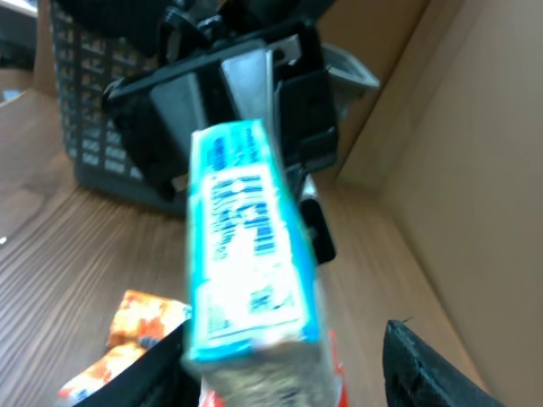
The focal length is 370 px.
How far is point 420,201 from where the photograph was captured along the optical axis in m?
0.726

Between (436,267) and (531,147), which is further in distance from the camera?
(436,267)

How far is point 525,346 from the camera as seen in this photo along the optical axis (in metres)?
0.440

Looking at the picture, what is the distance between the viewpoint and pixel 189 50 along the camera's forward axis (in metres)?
0.201

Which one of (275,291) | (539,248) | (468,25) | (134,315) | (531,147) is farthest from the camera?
(468,25)

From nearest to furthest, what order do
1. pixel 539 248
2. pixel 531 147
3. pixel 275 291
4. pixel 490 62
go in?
pixel 275 291 → pixel 539 248 → pixel 531 147 → pixel 490 62

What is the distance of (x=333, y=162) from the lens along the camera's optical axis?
7.49 inches

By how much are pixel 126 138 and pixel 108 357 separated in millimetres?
230

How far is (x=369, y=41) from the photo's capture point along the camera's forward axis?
76.1cm

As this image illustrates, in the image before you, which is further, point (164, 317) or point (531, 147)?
point (531, 147)

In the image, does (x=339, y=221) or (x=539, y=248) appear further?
(x=339, y=221)

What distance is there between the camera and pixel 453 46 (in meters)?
0.729

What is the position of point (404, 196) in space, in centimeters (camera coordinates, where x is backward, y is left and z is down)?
(-78.7, -29.2, -1.6)

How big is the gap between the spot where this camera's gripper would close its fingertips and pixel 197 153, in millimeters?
55

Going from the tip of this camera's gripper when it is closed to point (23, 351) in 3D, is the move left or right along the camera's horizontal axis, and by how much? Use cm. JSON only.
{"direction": "left", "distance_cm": 22.4}

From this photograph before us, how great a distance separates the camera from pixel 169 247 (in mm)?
503

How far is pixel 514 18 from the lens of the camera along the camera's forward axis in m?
0.585

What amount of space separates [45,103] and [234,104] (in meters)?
0.742

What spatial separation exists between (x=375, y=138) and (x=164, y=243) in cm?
57.0

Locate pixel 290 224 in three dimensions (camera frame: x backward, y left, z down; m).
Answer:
(-0.079, -0.004, 0.005)

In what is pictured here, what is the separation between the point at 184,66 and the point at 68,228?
0.395 m

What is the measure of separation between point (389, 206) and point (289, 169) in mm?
718

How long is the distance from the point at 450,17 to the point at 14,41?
2146mm

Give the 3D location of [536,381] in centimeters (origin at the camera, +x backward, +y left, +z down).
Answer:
(-41.5, -31.7, 21.3)

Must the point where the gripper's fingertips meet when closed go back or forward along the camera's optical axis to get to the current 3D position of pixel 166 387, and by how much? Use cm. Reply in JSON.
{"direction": "back", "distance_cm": 2.4}

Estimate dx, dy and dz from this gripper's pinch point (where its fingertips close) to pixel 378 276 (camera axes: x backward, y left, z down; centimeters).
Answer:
(-50.4, -17.2, 8.6)

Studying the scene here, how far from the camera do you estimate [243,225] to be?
8.0 cm
